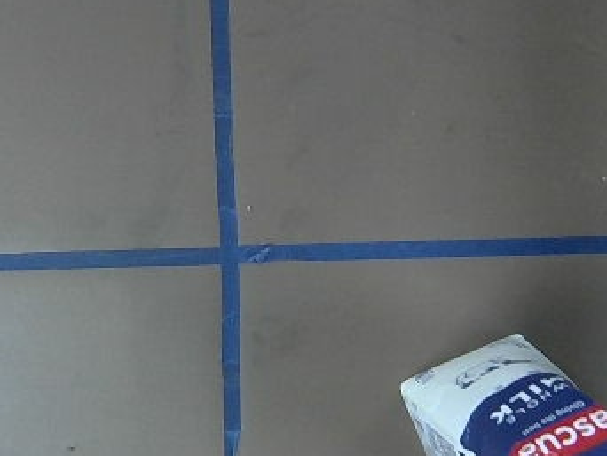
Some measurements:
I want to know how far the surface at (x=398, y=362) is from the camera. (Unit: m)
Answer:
0.473
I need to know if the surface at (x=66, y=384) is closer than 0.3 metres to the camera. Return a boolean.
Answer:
false
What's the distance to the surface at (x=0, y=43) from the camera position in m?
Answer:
0.439
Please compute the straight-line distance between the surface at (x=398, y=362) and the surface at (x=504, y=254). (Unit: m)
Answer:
0.086
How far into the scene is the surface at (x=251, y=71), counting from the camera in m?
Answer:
0.451
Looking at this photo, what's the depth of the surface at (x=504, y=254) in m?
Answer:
0.472
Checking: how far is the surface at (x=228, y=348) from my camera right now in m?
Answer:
0.465
